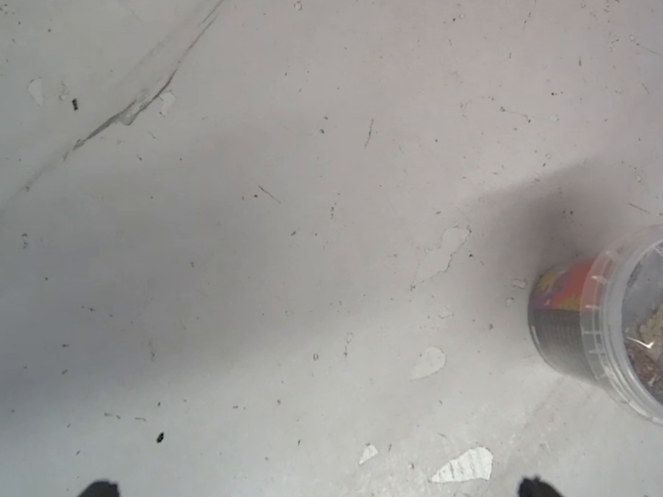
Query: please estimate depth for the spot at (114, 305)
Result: 22.3 cm
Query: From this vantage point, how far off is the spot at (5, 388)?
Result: 21.4 cm
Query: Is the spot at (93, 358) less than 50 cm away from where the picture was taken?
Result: Yes
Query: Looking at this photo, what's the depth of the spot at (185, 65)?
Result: 23.5 cm
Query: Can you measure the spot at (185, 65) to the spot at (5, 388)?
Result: 14.9 cm
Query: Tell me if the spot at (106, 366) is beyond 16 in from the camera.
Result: No
